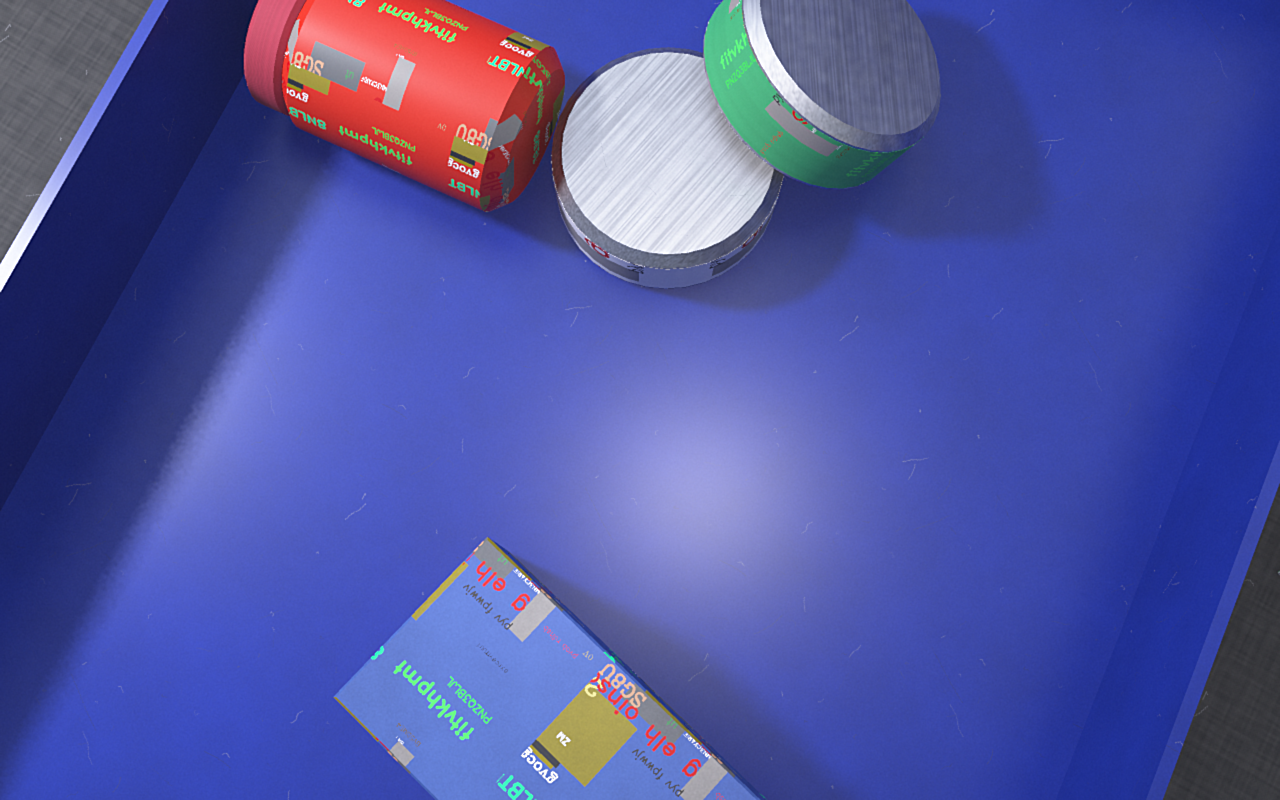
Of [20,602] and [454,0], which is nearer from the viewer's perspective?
[20,602]

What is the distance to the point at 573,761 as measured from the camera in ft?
1.244

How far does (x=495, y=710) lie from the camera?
0.382 metres

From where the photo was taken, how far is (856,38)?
44.3 cm

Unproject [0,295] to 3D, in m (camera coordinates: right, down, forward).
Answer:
(-0.206, -0.034, 0.408)

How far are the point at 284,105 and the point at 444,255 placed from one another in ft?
0.259

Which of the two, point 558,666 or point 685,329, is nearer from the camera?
point 558,666

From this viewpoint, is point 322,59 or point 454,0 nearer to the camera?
point 322,59

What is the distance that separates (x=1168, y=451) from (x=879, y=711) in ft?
0.479

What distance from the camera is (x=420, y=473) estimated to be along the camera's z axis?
46.9cm

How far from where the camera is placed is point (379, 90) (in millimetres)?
433

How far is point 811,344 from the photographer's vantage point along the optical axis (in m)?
0.479

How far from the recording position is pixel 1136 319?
481 millimetres

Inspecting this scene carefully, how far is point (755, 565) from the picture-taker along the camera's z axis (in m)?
0.463

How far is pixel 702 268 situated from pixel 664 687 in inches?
5.98

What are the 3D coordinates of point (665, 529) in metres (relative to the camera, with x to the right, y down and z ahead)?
(0.009, 0.048, 0.465)

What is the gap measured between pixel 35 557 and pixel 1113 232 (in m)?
0.423
